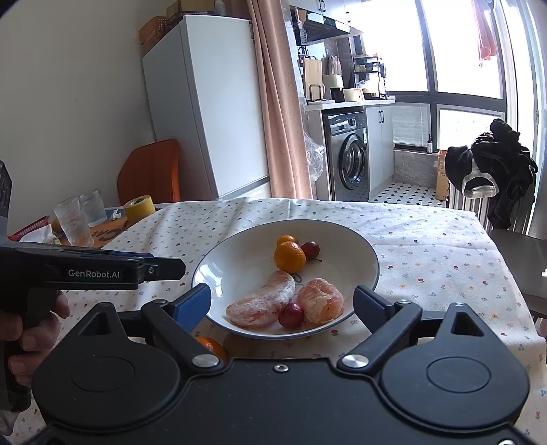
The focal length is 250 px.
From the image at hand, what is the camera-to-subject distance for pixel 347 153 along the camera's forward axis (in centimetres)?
177.6

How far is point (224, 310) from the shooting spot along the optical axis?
0.827 ft

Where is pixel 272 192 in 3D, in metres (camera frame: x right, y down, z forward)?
(-0.046, -0.176, 1.329)

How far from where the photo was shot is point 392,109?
236.4 centimetres

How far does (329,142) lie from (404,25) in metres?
1.82

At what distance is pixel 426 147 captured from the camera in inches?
90.24

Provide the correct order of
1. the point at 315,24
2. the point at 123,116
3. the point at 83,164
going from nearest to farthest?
the point at 83,164 < the point at 123,116 < the point at 315,24

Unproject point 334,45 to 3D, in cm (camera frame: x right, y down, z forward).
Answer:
(60.4, -202.5, 229.9)

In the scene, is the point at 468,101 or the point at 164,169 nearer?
the point at 164,169

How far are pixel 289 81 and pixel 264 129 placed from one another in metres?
0.29

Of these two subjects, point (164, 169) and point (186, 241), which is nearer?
point (186, 241)

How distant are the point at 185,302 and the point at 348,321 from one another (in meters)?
0.18

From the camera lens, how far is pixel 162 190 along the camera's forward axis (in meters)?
1.10

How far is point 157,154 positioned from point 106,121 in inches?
15.27

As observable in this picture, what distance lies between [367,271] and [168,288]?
0.26 metres

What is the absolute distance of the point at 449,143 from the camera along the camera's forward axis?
2.11 meters

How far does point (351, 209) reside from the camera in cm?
46.0

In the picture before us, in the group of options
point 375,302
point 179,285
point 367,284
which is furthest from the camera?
point 179,285

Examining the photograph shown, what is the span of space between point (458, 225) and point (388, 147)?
2288 millimetres

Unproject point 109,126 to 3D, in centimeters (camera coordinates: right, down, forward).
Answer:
(-92.8, -53.7, 107.5)

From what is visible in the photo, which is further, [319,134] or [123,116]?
[319,134]

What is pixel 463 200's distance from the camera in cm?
92.9

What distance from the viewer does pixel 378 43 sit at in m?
2.12
